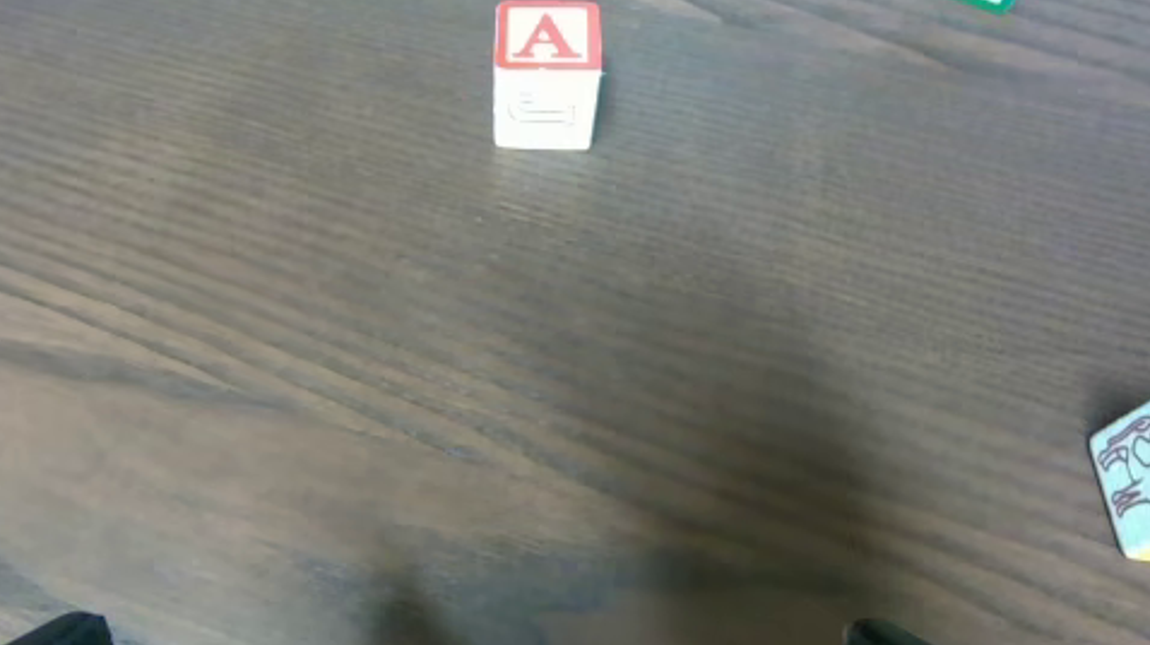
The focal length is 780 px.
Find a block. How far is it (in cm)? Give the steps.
Pixel: (544, 30)
Endpoints: (547, 1), (547, 148)
Apparent size = 148 − 1 = 147 px
True size ≈ 4.1 cm
Depth = focal length × true size / apparent size = 780 × 4.1 / 147 = 21.8 cm
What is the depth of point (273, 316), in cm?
21.6
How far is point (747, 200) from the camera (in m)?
0.23
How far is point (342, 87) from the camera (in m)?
0.26
